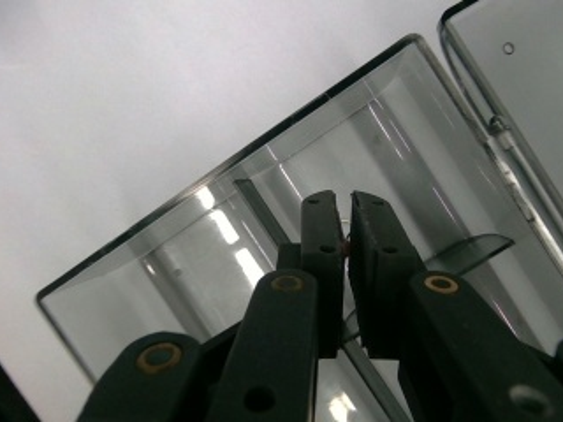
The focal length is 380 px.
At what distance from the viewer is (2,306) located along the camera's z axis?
0.161 metres

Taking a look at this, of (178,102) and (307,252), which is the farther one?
(178,102)

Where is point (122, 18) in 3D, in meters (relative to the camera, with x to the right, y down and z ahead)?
(-0.056, -0.069, 0.140)

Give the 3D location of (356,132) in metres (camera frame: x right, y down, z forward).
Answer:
(0.026, -0.027, 0.131)

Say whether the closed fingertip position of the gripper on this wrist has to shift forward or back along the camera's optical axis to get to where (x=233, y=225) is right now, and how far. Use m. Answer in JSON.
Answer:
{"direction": "forward", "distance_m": 0.030}

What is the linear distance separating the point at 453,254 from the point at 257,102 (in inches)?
3.35

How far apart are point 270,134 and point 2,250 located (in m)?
0.130

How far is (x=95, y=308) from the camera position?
0.135m

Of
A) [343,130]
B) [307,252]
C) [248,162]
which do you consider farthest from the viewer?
[343,130]

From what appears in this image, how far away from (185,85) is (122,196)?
4.8 centimetres

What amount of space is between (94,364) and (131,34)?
11.1 cm

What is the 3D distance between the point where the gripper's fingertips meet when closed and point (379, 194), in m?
0.029

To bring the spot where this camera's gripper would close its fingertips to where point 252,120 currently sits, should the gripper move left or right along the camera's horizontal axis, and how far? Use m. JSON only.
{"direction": "left", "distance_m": 0.028}

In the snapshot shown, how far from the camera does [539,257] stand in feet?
0.409

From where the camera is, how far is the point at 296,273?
7.2 cm

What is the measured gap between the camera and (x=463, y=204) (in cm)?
12.7

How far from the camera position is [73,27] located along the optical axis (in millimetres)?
143

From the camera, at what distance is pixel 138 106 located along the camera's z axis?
14.3 cm

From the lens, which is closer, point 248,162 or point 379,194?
point 248,162

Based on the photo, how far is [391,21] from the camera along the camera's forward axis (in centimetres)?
12.6

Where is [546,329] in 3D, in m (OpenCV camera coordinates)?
(0.093, 0.042, 0.127)

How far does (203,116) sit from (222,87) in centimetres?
1.3

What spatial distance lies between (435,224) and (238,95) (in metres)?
0.083

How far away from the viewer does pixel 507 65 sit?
0.397 feet

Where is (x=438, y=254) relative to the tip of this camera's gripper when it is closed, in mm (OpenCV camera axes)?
(38, 9, 19)

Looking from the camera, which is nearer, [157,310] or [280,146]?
[280,146]

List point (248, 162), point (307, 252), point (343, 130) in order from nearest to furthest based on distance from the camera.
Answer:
point (307, 252) < point (248, 162) < point (343, 130)
